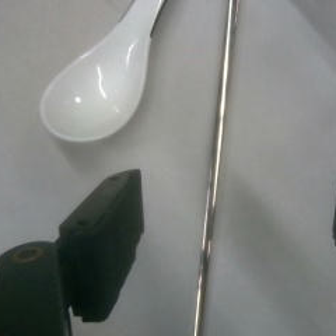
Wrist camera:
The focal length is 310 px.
How far do you reckon the surface at (68, 24) is from the rod at (217, 161)? Answer in a sentence.
Answer:
I'd say 11.2 cm.
How far do you reckon the surface at (297, 38) is from the surface at (70, 253)? Answer in a sentence.
Answer:
I'd say 15.7 cm.
How far do you reckon the surface at (326, 166) is from the surface at (15, 320)? Answer in a sentence.
Answer:
I'd say 14.7 cm.
How far do you reckon the surface at (199, 245) is from the surface at (317, 300)? Answer in a sentence.
Answer:
I'd say 6.5 cm.
Work out how far the rod at (217, 161) is from the camera's viewpoint. Answer in a sentence.
Answer:
It's 15.6 cm away.
hey which is further back, the surface at (68, 24) or the surface at (317, 300)
Answer in a sentence.
Answer:
The surface at (68, 24) is the farther one.
Can you tell me which is farther away, the surface at (15, 320) or the surface at (297, 38)? Answer in a sentence.
Answer:
The more distant is the surface at (297, 38).
How far is the surface at (326, 166) beyond the surface at (70, 253) as seen from the camera? Tell me briefly.
Answer:
by 7.9 cm
